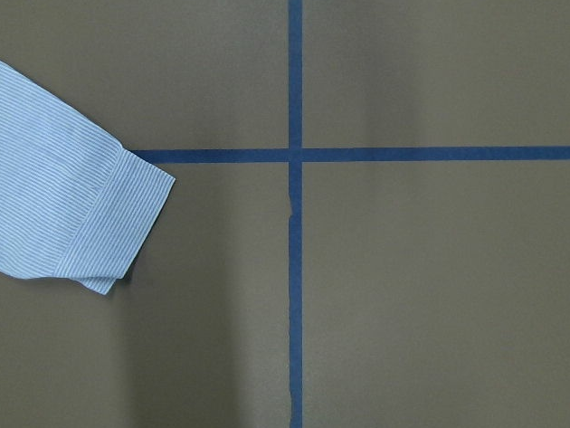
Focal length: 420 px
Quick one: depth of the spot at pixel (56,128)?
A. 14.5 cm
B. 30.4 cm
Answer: B
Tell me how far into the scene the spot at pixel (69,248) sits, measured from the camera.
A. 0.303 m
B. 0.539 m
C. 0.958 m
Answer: A
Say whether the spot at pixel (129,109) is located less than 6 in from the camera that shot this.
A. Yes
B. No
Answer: B
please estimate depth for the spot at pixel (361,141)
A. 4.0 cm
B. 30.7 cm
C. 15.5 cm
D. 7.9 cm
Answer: B
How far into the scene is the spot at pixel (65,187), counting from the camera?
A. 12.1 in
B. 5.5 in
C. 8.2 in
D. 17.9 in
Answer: A
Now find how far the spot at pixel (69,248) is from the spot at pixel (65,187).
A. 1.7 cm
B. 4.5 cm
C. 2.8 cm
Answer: B
